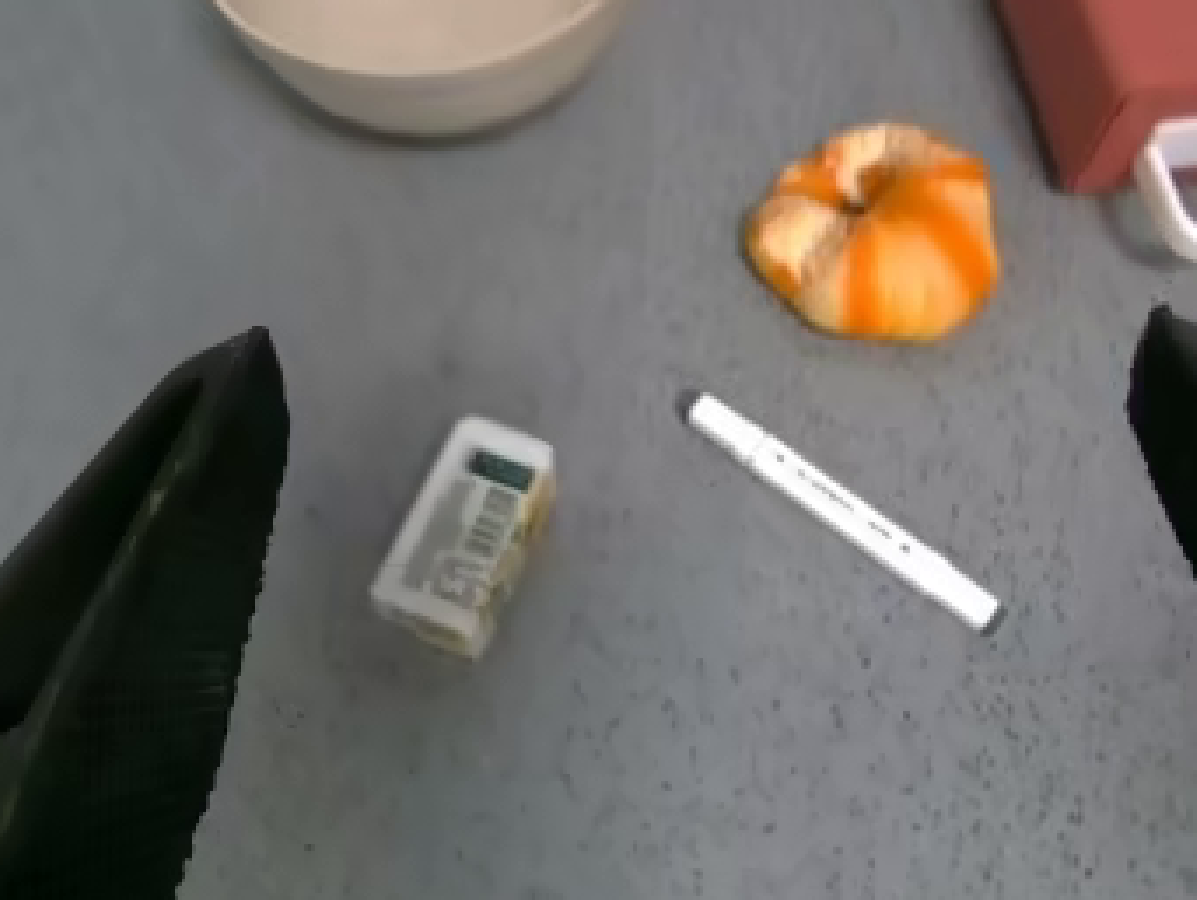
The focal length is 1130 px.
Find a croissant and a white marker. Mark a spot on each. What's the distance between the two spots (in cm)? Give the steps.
Croissant: at (869, 222), depth ≈ 46.5 cm
White marker: at (925, 569), depth ≈ 43.7 cm
Difference in the image plane ≈ 13.9 cm
Depth difference = 46.5 - 43.7 = 2.8 cm
Straight-line distance = √(difference in the image plane² + depth difference²) = √(13.9² + 2.8²) = 14.2 cm
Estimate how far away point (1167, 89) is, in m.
0.446
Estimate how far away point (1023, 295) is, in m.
0.499
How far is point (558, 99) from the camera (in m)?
0.544
